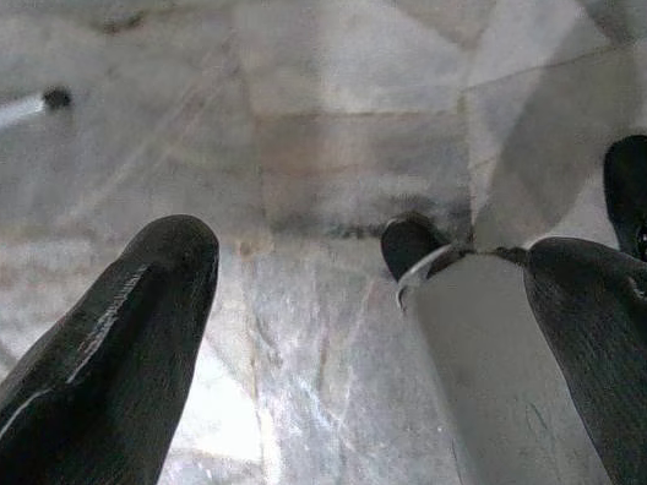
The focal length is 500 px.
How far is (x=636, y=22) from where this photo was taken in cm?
56.0

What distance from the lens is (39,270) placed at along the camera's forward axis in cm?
76.6

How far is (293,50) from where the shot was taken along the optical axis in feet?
2.112

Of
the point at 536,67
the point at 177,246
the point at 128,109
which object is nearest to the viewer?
the point at 177,246

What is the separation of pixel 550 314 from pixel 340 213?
565 millimetres

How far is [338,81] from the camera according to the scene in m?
0.637

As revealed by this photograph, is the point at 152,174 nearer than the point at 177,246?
No

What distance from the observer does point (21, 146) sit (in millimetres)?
749

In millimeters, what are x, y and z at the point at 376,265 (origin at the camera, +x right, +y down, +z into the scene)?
(71, 30, 656)

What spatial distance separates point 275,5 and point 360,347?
0.462 m

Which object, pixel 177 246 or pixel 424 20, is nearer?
pixel 177 246

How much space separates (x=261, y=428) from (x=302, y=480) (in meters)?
0.091

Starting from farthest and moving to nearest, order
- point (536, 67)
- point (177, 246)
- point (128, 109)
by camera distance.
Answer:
1. point (128, 109)
2. point (536, 67)
3. point (177, 246)

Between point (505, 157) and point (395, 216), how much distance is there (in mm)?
155

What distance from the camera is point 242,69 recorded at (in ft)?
2.167

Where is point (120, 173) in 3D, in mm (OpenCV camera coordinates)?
(-285, -98, 716)

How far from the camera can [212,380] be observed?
28.32 inches

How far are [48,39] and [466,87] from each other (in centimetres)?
58.8

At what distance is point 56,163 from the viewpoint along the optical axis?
738 mm

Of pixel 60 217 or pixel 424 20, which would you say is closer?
pixel 424 20

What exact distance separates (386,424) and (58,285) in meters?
0.516

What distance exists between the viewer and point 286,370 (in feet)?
2.282

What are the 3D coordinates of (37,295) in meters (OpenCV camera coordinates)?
(-0.427, 0.079, 0.773)
